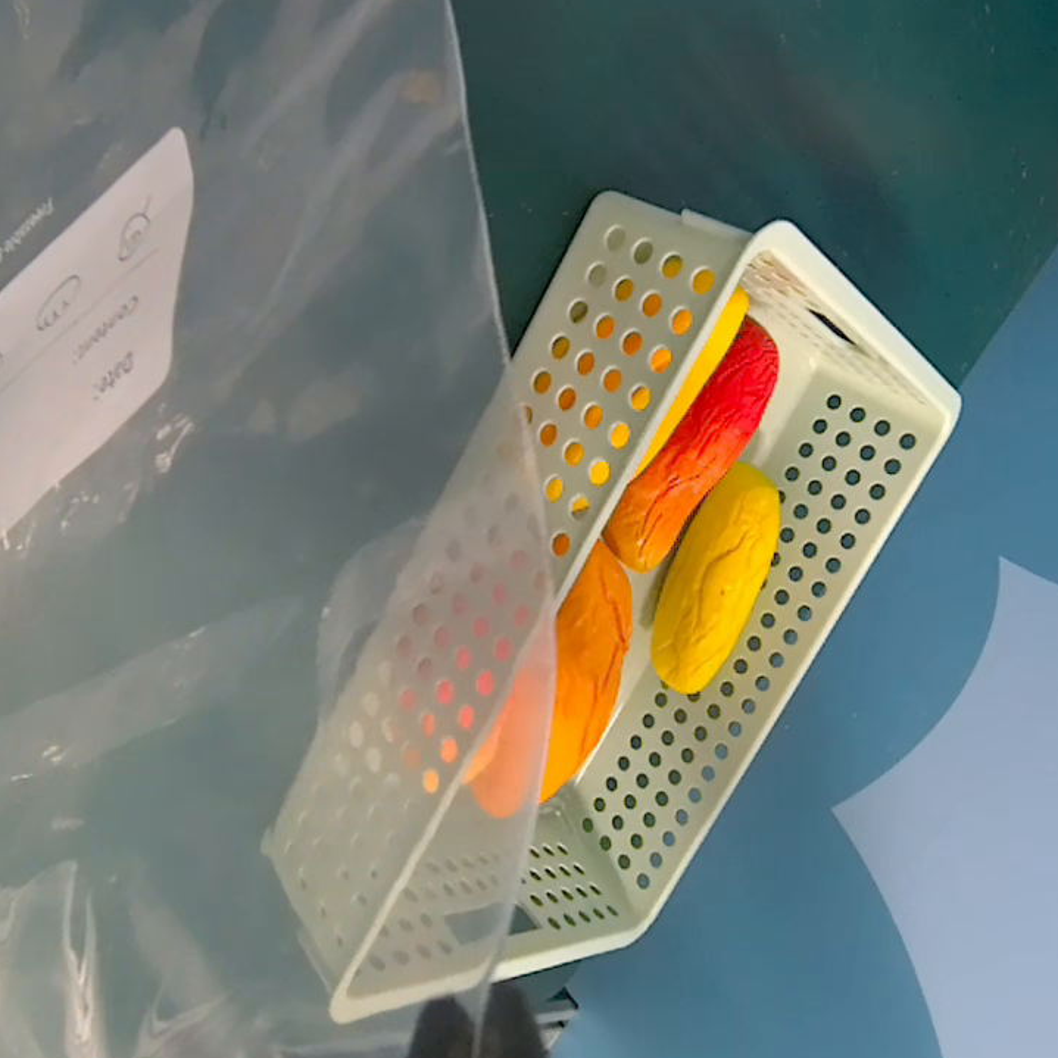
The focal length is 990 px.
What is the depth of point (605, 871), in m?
0.56
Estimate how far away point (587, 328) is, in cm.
36.6
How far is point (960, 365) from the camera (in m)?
0.69
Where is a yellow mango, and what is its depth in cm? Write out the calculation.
Position in the image: (721, 561)
Edges: (668, 685), (763, 471)
Size in the image = √((763 − 668)² + (685 − 471)²) = 234 px
True size ≈ 11.7 cm
Distance = focal length × true size ÷ size in the image = 990 × 11.7 ÷ 234 = 49.5 cm
